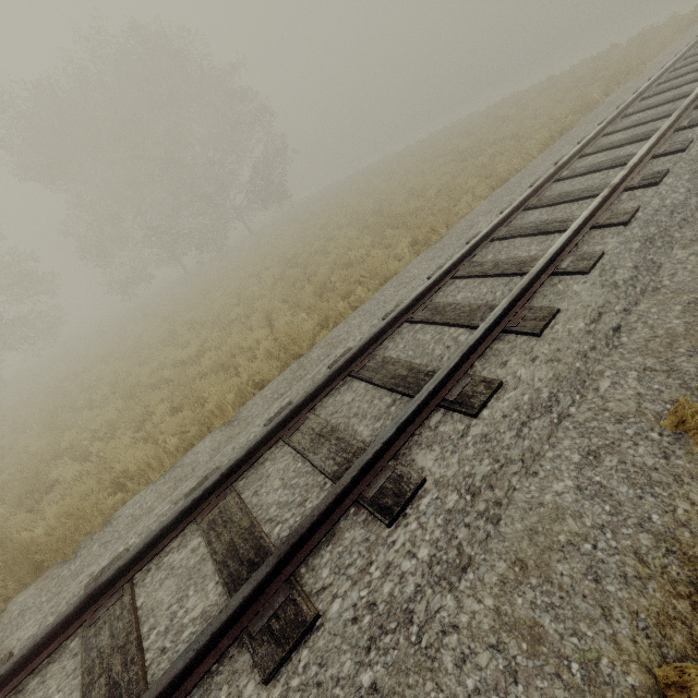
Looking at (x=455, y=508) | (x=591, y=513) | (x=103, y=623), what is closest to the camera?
(x=591, y=513)

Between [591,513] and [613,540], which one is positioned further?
[591,513]

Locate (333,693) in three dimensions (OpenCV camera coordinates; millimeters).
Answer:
(-94, 2053, 2082)

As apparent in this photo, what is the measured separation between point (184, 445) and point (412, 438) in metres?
4.51

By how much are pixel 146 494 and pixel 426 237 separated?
765 cm

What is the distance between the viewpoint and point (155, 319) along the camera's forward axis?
17.8 metres

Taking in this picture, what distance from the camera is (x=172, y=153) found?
24516 mm

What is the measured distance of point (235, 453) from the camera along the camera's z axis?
4.54m

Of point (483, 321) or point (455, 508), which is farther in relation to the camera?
point (483, 321)

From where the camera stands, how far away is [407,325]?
5.16m

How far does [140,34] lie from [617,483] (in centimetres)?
3476

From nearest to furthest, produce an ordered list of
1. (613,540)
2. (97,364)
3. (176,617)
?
(613,540) < (176,617) < (97,364)

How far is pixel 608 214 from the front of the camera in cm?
495

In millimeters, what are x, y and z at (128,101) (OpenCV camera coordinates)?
(-14743, -16490, 23297)

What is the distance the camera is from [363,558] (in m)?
2.60

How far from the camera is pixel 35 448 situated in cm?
963

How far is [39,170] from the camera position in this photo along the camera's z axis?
22234mm

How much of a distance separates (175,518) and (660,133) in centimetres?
937

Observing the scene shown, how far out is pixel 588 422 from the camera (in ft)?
9.25

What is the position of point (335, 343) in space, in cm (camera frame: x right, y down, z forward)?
(-24, -11, 616)

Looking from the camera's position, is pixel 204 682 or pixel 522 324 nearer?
pixel 204 682

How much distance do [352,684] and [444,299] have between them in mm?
4459
